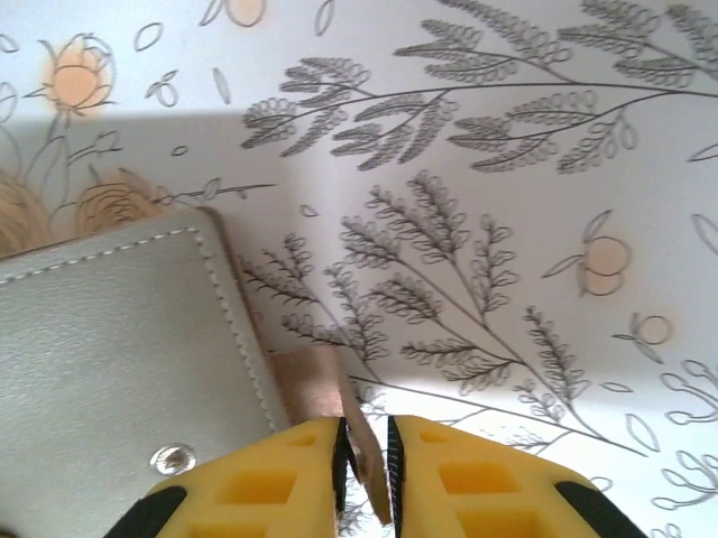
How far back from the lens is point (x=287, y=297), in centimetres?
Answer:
The depth is 11.2 centimetres.
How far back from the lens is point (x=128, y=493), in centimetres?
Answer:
The depth is 10.3 centimetres.
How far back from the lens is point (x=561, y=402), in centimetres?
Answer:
The depth is 10.5 centimetres.
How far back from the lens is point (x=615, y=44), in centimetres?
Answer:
The depth is 8.8 centimetres.
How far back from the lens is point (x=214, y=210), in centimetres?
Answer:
The depth is 10.9 centimetres.
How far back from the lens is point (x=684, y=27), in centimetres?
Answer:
The depth is 8.6 centimetres.
